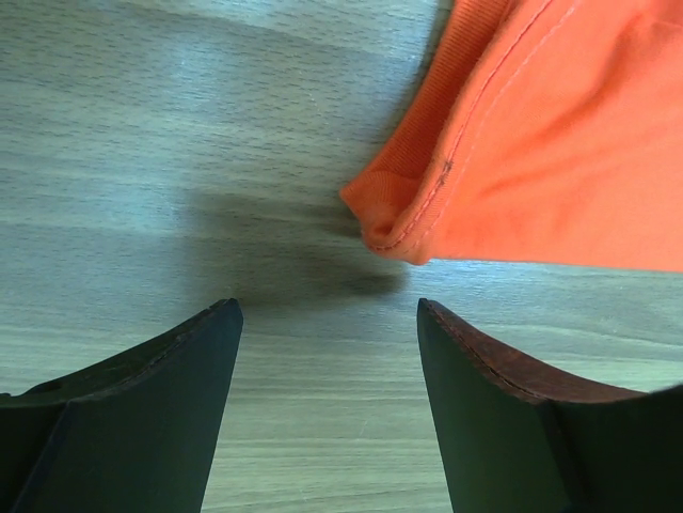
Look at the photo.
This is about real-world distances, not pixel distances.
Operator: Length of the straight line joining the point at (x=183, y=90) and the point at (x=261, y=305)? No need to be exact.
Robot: 8 cm.
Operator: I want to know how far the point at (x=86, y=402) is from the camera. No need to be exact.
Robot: 6 cm.
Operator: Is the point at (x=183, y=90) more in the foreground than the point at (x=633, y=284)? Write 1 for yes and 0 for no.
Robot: 1
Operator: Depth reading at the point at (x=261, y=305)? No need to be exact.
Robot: 16 cm.
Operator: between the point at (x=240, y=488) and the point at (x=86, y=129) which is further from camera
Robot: The point at (x=240, y=488).
